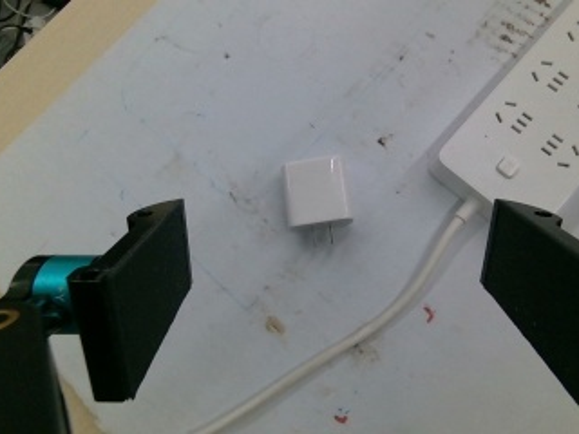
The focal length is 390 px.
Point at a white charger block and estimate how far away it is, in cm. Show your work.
Position in the image: (313, 176)
Edge pixels: (314, 160), (320, 223)
Apparent size = √((320 − 314)² + (223 − 160)²) = 63 px
Physical size ≈ 4.7 cm
Distance = focal length × physical size / apparent size = 390 × 4.7 / 63 = 29.1 cm
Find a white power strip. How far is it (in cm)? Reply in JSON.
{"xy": [523, 150], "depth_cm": 27.2}
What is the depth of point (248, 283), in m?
0.302
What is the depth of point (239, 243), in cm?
30.8
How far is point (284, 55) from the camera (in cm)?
33.6
